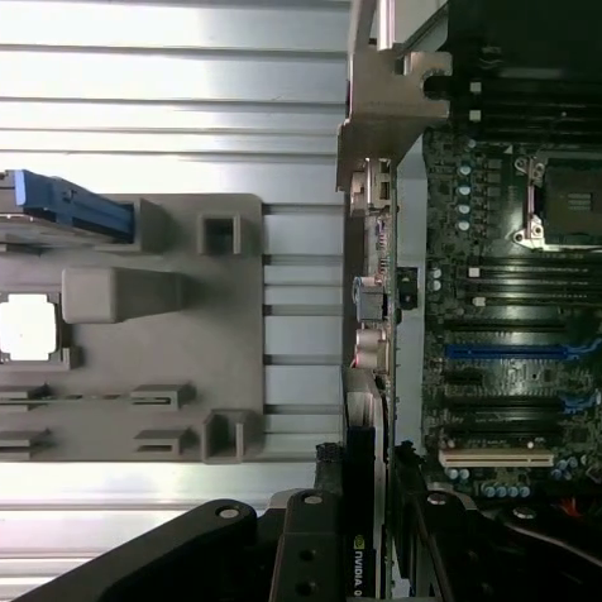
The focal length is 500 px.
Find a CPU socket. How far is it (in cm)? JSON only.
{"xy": [579, 199], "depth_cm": 37.8}
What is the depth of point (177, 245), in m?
0.387
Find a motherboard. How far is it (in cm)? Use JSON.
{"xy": [586, 302], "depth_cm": 38.3}
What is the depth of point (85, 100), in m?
0.385
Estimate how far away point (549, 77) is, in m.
0.370
